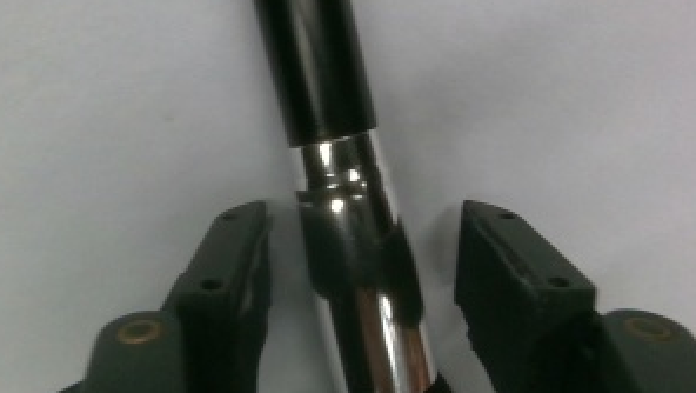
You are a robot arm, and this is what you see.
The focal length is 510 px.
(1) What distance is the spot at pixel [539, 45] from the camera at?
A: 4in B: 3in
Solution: A
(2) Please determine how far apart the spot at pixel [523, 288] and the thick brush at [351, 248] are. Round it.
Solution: 1in.
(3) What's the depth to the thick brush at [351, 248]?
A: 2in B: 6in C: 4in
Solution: C
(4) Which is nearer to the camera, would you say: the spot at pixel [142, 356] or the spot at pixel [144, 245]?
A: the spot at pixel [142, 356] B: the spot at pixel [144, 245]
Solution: A
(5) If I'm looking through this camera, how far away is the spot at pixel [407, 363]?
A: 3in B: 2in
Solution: A
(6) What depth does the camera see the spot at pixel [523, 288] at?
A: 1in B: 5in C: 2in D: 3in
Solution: D
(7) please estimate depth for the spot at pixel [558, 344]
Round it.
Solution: 3in.
